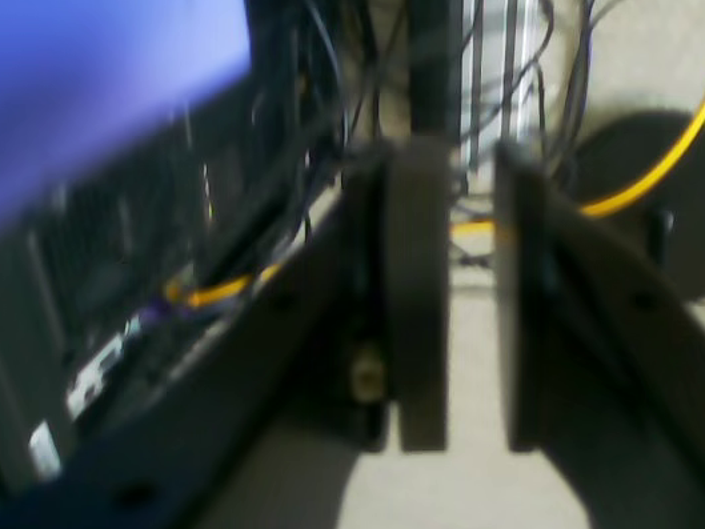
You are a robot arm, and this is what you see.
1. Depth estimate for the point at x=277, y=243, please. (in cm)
Somewhere near 67.4 cm.
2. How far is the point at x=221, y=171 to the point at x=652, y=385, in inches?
That's roughly 21.6 in.
